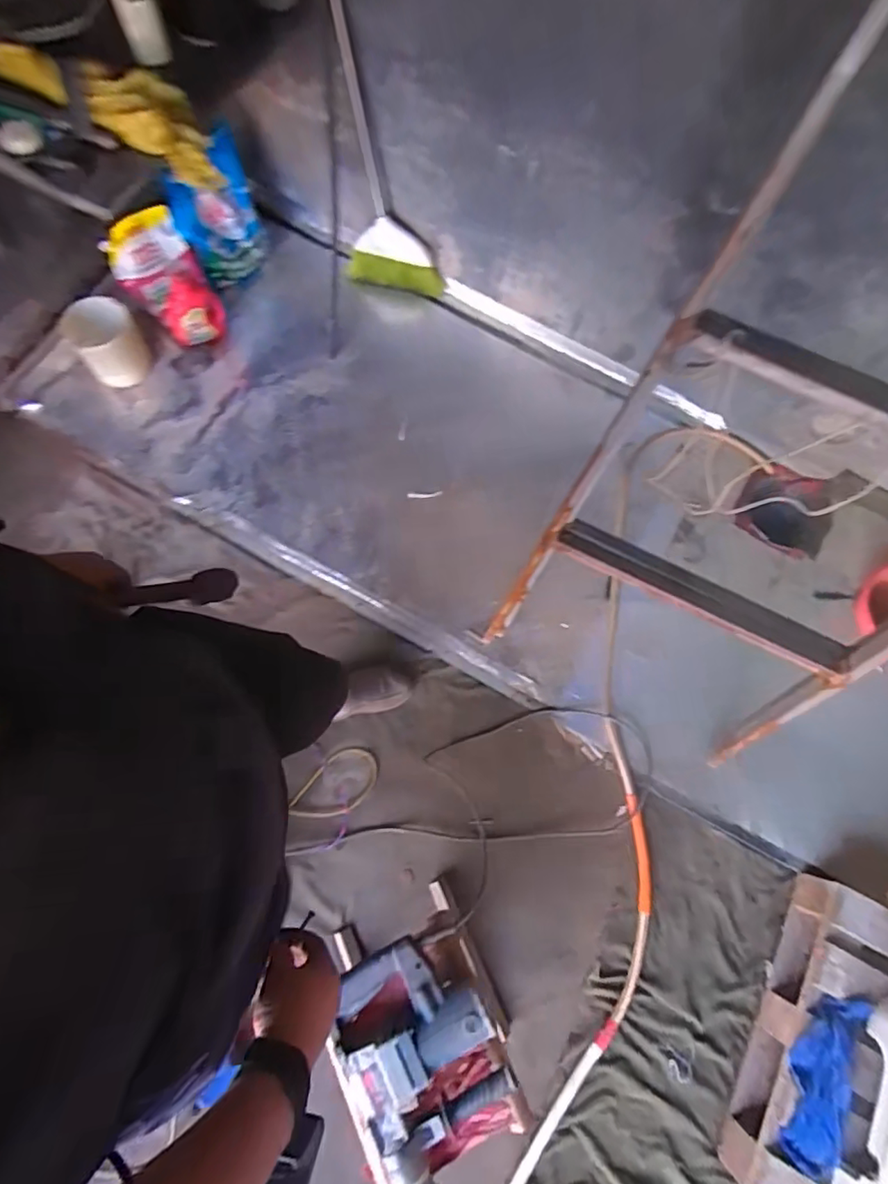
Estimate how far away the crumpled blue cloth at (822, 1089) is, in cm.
98.3
